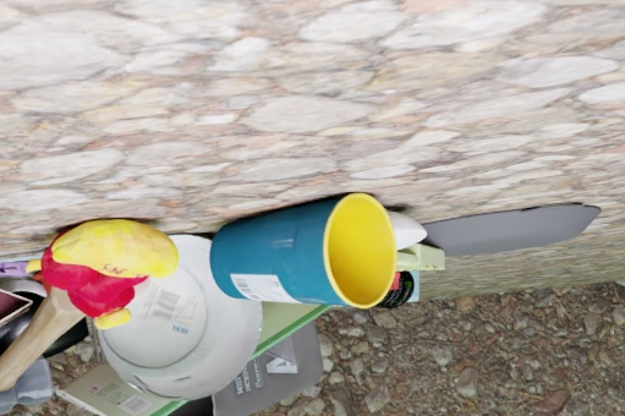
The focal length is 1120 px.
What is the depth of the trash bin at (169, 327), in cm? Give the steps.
Edge pixels: (211, 241), (111, 366)
Real span: about 13.8 cm
Apparent span = sqrt((211 - 111)^2 + (366 - 241)^2) = 160 px
Distance = focal length * real span / apparent span = 1120 * 13.8 / 160 = 96.6 cm
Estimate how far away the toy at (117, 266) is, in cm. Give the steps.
Edge pixels: (156, 227), (78, 310)
Real span: about 8.1 cm
Apparent span = sqrt((156 - 78)^2 + (310 - 227)^2) = 114 px
Distance = focal length * real span / apparent span = 1120 * 8.1 / 114 = 79.6 cm
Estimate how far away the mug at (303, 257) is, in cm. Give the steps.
Edge pixels: (210, 250), (397, 250)
Real span: about 13.3 cm
Apparent span = 397 - 210 = 187 px
Distance = focal length * real span / apparent span = 1120 * 13.3 / 187 = 79.7 cm
